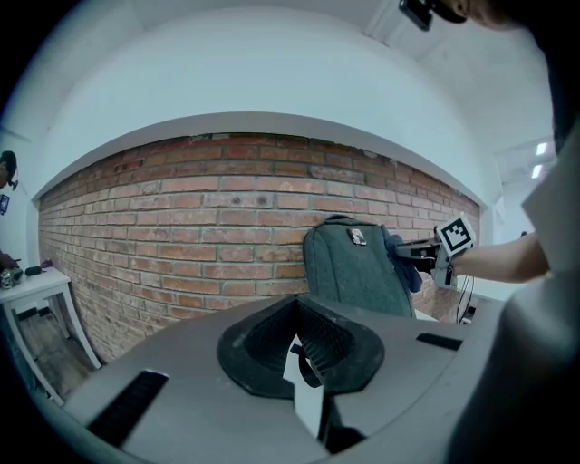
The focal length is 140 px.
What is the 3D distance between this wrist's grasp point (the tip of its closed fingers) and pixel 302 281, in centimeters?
36.9

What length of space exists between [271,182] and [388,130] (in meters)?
0.462

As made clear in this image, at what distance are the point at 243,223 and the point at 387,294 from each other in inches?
17.23

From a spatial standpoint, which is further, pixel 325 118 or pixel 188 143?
pixel 188 143

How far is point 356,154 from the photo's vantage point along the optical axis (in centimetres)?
49.4

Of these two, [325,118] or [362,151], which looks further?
[362,151]

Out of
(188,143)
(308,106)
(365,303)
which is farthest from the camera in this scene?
(188,143)

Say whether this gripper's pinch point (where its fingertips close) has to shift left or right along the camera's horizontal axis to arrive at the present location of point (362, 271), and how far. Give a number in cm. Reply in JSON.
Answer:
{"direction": "right", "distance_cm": 15.5}

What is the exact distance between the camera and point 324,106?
0.315 metres

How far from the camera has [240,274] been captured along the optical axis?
422mm

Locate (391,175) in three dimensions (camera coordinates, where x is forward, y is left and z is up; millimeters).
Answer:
(527, -463, 258)

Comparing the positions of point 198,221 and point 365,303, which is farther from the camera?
point 198,221

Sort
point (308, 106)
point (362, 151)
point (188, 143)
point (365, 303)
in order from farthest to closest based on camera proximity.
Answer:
1. point (362, 151)
2. point (188, 143)
3. point (308, 106)
4. point (365, 303)

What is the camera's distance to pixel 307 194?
463mm

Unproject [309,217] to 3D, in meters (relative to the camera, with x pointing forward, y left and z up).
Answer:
(0.462, -0.062, 0.044)

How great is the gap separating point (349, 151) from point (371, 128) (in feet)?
0.477

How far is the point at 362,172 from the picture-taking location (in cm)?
49.9

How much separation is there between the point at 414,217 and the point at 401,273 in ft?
1.562

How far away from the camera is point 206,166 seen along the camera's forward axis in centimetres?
40.3

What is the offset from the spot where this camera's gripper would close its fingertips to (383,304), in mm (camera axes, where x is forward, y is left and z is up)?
(118, -182, -100)

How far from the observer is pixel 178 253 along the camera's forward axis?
38.6 centimetres

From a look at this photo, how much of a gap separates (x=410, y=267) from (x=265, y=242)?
0.418 m

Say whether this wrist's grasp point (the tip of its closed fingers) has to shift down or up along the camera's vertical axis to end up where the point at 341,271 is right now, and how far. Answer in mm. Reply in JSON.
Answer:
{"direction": "down", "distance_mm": 37}

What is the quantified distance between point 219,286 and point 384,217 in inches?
27.44

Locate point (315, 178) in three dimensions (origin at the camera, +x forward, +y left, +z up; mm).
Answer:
(466, -87, 186)

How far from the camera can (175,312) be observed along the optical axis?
377mm

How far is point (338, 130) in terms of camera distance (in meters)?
0.366
